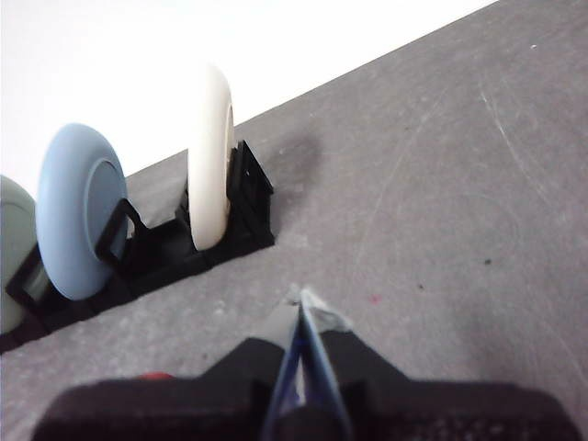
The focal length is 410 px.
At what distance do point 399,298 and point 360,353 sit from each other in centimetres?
24.6

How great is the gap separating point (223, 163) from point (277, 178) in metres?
0.180

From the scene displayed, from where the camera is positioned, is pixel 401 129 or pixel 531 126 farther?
pixel 401 129

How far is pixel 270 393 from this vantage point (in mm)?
74

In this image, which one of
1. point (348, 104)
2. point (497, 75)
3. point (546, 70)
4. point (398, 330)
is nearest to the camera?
point (398, 330)

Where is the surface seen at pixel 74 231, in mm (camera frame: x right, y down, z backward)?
(-221, 12, -407)

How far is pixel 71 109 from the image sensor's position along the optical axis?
2.518 feet

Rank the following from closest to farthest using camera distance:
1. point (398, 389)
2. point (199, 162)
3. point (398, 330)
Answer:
point (398, 389) → point (398, 330) → point (199, 162)

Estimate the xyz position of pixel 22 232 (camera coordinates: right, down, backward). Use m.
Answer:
(-0.346, 0.017, -0.516)

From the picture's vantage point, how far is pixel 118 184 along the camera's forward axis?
0.517 metres

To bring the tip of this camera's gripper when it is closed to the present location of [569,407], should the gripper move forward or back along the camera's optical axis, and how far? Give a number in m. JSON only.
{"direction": "forward", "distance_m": 0.089}

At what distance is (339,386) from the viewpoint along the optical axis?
2.98 inches

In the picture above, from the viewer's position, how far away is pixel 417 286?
1.067 feet

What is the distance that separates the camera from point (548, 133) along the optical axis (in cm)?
39.1

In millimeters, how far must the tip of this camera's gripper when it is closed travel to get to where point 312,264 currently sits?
265

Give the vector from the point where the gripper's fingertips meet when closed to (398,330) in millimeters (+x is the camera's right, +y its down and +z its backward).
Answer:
(71, 55, -170)

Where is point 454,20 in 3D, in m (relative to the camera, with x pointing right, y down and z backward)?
(0.258, -0.335, -0.702)

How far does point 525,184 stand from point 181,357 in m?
0.339

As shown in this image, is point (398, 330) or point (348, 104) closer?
point (398, 330)

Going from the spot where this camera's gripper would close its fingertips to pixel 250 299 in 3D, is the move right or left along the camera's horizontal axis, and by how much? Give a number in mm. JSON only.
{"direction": "left", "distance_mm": 49}

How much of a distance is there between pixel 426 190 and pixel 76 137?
1.181 ft

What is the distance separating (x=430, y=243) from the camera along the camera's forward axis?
0.351 m

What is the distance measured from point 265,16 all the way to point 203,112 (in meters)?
0.410

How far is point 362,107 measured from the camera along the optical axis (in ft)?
1.993

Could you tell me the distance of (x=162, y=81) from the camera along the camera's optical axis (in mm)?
743

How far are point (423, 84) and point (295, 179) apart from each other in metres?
0.226

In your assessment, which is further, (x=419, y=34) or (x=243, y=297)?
(x=419, y=34)
